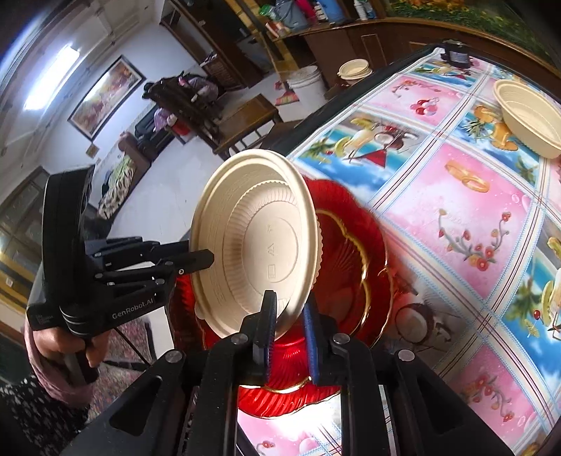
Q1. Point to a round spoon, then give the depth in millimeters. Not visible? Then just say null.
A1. null

Q2. distance camera the spot at pixel <247, 354>
A2. 76 mm

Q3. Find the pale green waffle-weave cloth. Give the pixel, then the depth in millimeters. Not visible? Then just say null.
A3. null

Q4. What's the as-the-crow-flies distance from the spot at pixel <369, 135> to the spot at pixel <300, 151>?
A4. 97 mm

Q5. Any glossy fruit-print cloth in view? (yes/no)
A5. Yes

